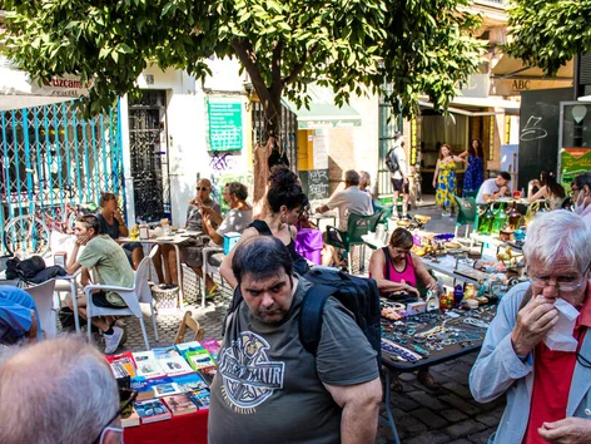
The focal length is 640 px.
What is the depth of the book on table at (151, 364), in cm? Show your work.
Opposite edges: (145, 350), (152, 378)
Physical size ≈ 18.7 cm
Size in the image = √((152 - 145)² + (378 - 350)²) = 29 px
Depth = focal length × physical size / size in the image = 640 × 18.7 / 29 = 412.7 cm
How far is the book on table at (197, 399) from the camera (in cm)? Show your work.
Opposite edges: (186, 394), (210, 394)
Physical size ≈ 13.3 cm
Size in the image = 210 - 186 = 24 px
Depth = focal length × physical size / size in the image = 640 × 13.3 / 24 = 354.7 cm
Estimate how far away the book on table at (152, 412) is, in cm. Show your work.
Opposite edges: (137, 413), (167, 407)
Physical size ≈ 16.6 cm
Size in the image = √((167 - 137)² + (413 - 407)²) = 31 px
Depth = focal length × physical size / size in the image = 640 × 16.6 / 31 = 342.7 cm
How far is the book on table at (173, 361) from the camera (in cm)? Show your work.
Opposite edges: (152, 349), (193, 371)
Physical size ≈ 30.5 cm
Size in the image = √((193 - 152)² + (371 - 349)²) = 47 px
Depth = focal length × physical size / size in the image = 640 × 30.5 / 47 = 415.3 cm
